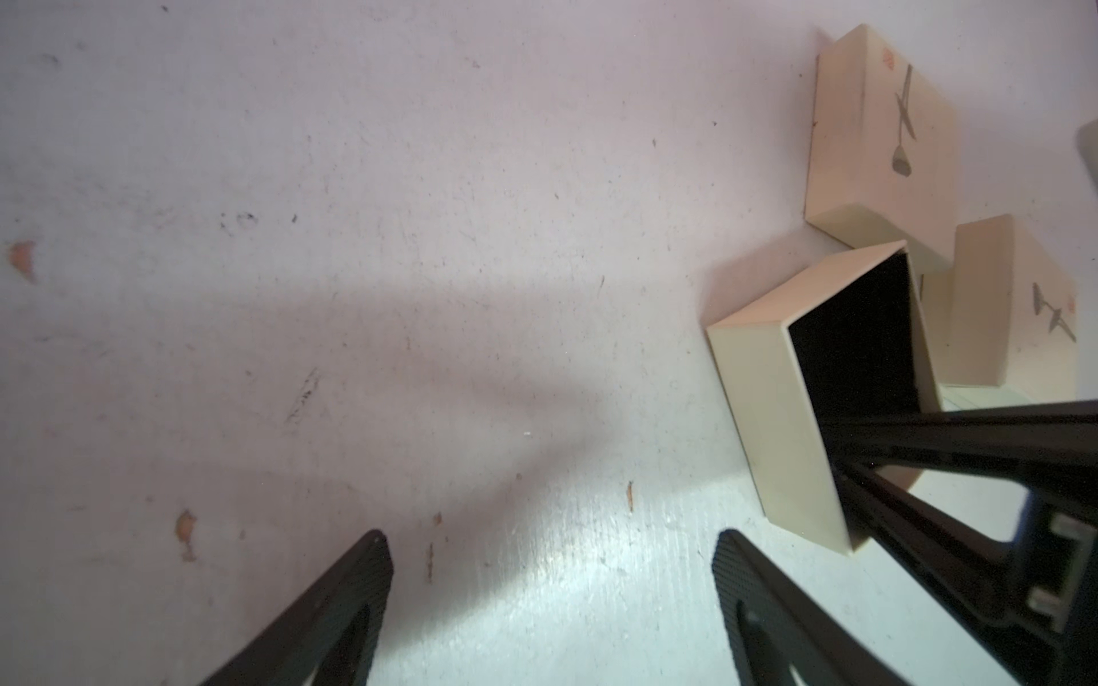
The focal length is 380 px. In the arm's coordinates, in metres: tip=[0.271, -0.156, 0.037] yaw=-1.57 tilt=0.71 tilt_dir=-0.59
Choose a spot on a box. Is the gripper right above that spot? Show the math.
Box: at (787, 367)
Spot straight below the gripper: (514, 520)
Gap right in the picture ≈ 0.087 m
Gap up in the picture ≈ 0.044 m
Picture right, in the arm's axes = (cos(yaw), sin(yaw)) = (cos(-1.57), sin(-1.57)) = (0.001, -1.000)
Picture up, in the arm's axes = (-sin(yaw), cos(yaw)) = (1.000, 0.001)
Move = gap right * picture right + gap up * picture up = 0.087 * (0.001, -1.000) + 0.044 * (1.000, 0.001) = (0.044, -0.087) m
Goal = tip + move = (0.271, -0.156) + (0.044, -0.087) = (0.315, -0.243) m
Length of the move = sqrt(0.044^2 + (-0.087)^2) = 0.097 m
Lined up (within 0.02 m)? 0.097 >= 0.02, so no
